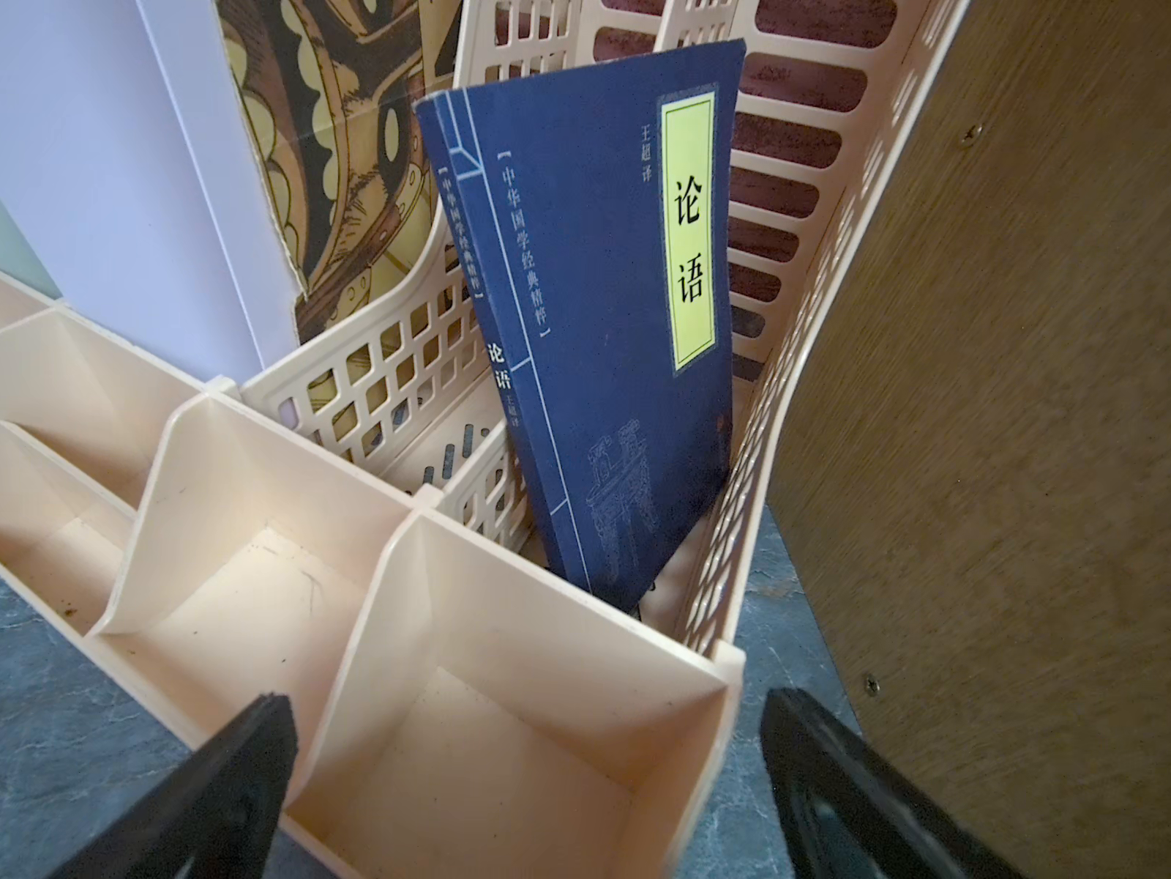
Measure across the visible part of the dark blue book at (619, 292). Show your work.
Real span ≈ 18.2 cm
Endpoints: (578, 67), (669, 557)
Span in pixels = √((669 - 578)² + (557 - 67)²) = 498 px
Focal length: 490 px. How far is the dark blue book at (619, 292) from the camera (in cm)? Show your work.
Depth = focal length × real span / span in pixels = 490 × 18.2 / 498 = 17.9 cm
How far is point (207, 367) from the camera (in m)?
0.210
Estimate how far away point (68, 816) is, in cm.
15.3
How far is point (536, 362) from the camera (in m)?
0.152
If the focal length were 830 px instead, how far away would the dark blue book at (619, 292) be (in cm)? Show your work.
Depth = focal length × real span / span in pixels = 830 × 18.2 / 498 = 30.3 cm
